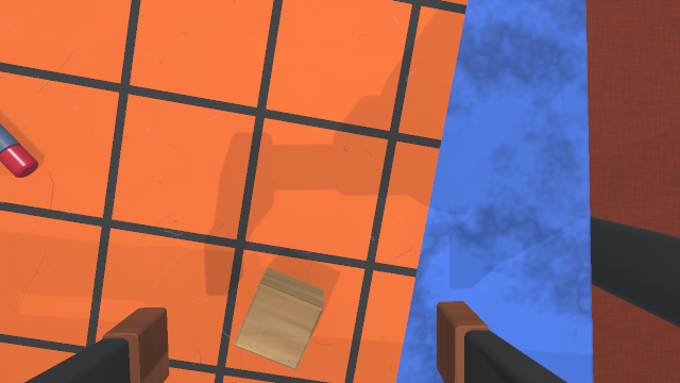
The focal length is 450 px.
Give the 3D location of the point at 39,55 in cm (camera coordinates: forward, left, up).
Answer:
(18.9, 12.7, 5.7)

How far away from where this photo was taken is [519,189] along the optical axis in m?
0.20

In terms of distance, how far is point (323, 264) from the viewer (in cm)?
20.0

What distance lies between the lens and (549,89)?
19.8cm

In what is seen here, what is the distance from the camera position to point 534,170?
0.658 ft

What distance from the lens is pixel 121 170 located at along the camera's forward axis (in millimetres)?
194

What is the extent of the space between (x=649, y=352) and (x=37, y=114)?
132.9 centimetres

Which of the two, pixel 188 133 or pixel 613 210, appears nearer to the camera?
pixel 188 133

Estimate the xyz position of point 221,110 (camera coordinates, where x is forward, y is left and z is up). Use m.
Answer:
(0.193, 0.051, 0.035)

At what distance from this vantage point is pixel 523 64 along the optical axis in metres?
0.20

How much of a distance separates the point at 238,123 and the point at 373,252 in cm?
8.2

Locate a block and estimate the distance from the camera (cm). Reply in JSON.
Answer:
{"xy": [281, 318], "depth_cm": 17.4}

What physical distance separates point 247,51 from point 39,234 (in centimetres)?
12.1

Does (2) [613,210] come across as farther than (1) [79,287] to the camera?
Yes

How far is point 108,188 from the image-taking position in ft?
0.64

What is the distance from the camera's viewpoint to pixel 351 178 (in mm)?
198

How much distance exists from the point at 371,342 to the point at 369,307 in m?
0.02
